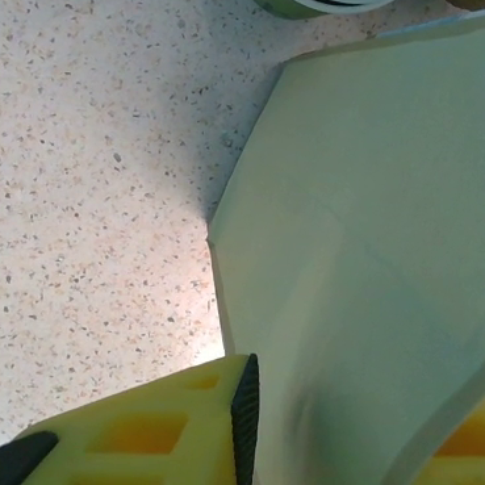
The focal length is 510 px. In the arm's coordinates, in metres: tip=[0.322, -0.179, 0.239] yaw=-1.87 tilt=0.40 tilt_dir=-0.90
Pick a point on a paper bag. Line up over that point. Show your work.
Paper bag: at (467, 208)
Spot straight below the gripper: (301, 377)
Offset right in the picture: about 0.022 m
Offset up in the picture: about 0.033 m
Picture right, in the arm's axes = (cos(yaw), sin(yaw)) = (cos(-1.87), sin(-1.87)) = (-0.295, -0.956)
Picture up, in the arm's axes = (-sin(yaw), cos(yaw)) = (0.956, -0.295)
Move = offset right * picture right + offset up * picture up = 0.022 * (-0.295, -0.956) + 0.033 * (0.956, -0.295) = (0.025, -0.031) m
Target = tip + move = (0.322, -0.179) + (0.025, -0.031) = (0.347, -0.210) m
Length of the move = sqrt(0.025^2 + (-0.031)^2) = 0.040 m
Lined up to begin with (within 0.02 m)? 0.040 >= 0.02, so no
